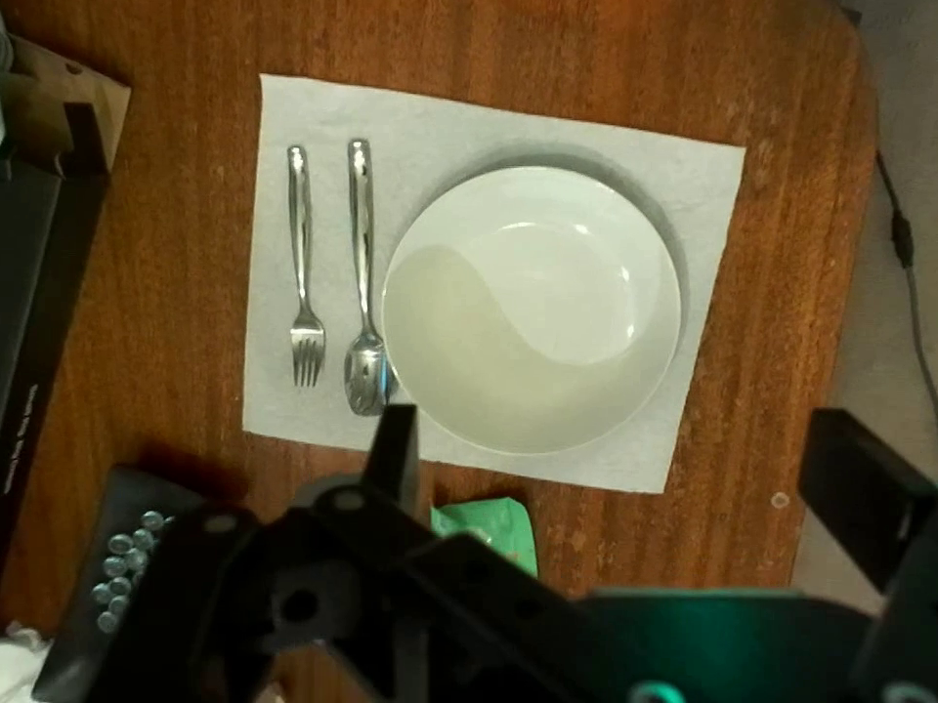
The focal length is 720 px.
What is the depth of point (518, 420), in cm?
55.6
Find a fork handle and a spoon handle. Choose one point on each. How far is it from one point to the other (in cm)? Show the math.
Fork handle: at (299, 179), depth ≈ 52.5 cm
Spoon handle: at (361, 149), depth ≈ 51.8 cm
Offset across the image ≈ 5.0 cm
Depth offset = 52.5 - 51.8 = 0.7 cm
Straight-line distance = √(offset across the image² + depth offset²) = √(5.0² + 0.7²) = 5.0 cm
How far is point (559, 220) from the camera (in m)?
0.519
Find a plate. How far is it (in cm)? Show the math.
Position in the image: (530, 304)
Opposite edges: (382, 310), (680, 310)
Apparent size = 680 - 382 = 298 px
Physical size ≈ 21.6 cm
Distance = focal length · physical size / apparent size = 720 · 21.6 / 298 = 52.2 cm
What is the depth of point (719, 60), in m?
0.495
